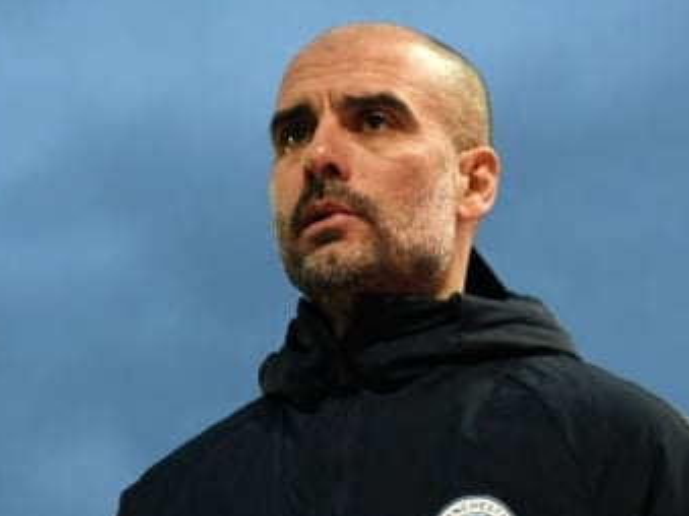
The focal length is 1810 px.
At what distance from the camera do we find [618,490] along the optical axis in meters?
3.93

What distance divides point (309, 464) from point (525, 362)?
1.85 ft

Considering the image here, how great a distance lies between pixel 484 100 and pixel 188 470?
1235 mm

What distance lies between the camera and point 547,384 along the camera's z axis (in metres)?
4.16

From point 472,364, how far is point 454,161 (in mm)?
553

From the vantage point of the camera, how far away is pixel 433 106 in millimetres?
4537

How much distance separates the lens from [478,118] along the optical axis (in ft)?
15.3

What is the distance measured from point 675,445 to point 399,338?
72cm

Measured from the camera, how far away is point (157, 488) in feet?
14.9

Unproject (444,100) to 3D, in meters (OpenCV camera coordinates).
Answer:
(0.25, -0.40, 4.56)

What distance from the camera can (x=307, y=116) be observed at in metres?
4.58

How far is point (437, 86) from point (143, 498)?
1.28m

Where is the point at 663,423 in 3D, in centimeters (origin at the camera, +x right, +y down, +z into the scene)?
(72, 37, 406)

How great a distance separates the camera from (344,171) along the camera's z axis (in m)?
4.39

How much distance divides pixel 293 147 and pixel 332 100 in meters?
0.17

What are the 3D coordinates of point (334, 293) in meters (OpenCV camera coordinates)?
(-0.02, 0.09, 4.40)

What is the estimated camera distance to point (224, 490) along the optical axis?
4.32m

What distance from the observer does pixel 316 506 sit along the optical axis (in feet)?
13.5
